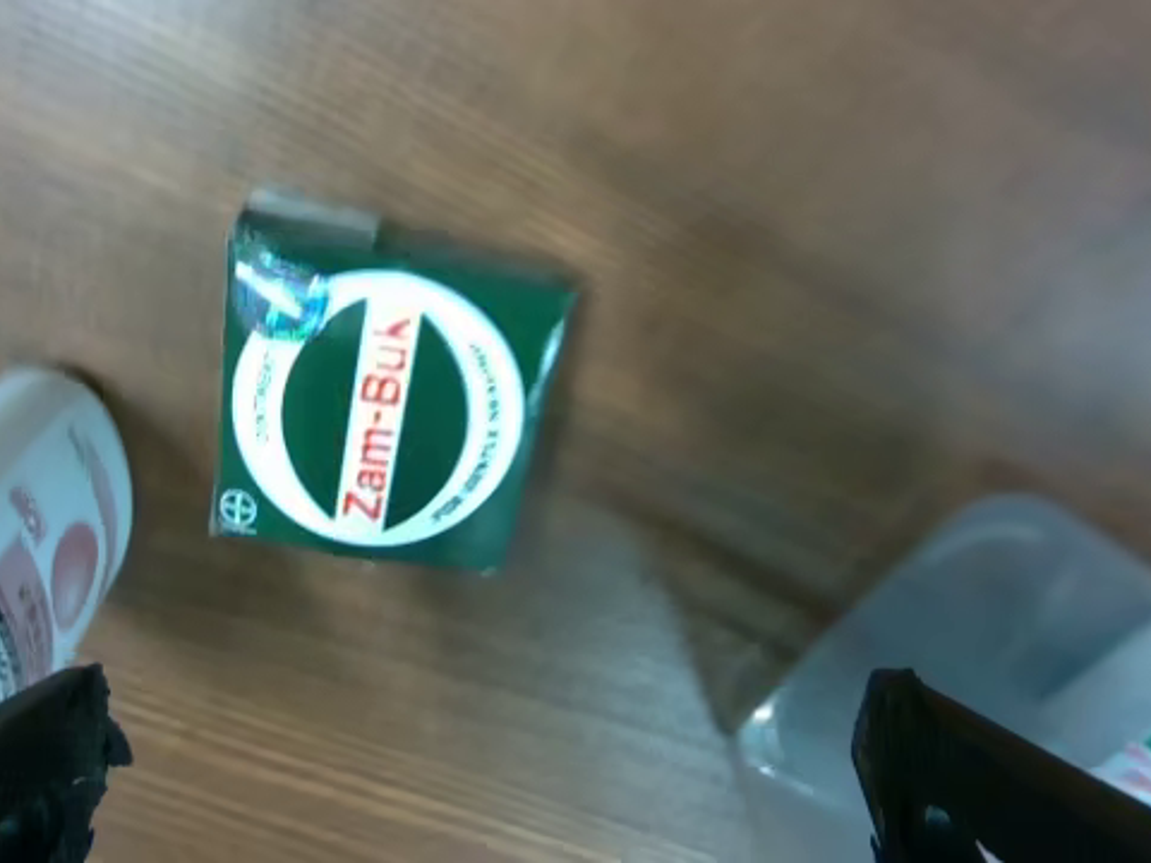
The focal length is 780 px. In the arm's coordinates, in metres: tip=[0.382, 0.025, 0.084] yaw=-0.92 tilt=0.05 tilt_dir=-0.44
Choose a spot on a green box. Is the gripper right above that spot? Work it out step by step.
Green box: pixel (387, 408)
Going straight down, the gripper lands at: (470, 460)
Offset right in the picture ≈ -0.017 m
Offset up in the picture ≈ 0.011 m
Picture right, in the arm's axes = (cos(yaw), sin(yaw)) = (cos(-0.92), sin(-0.92)) = (0.606, -0.796)
Picture up, in the arm's axes = (-sin(yaw), cos(yaw)) = (0.796, 0.606)
Move = offset right × picture right + offset up × picture up = -0.017 × (0.606, -0.796) + 0.011 × (0.796, 0.606) = (-0.002, 0.020) m
Target = tip + move = (0.382, 0.025) + (-0.002, 0.020) = (0.380, 0.045) m
Distance to move = √((-0.002)² + 0.020²) = 0.02010 m
Lined up (within 0.02 m)? 0.02010 ≥ 0.02, so no
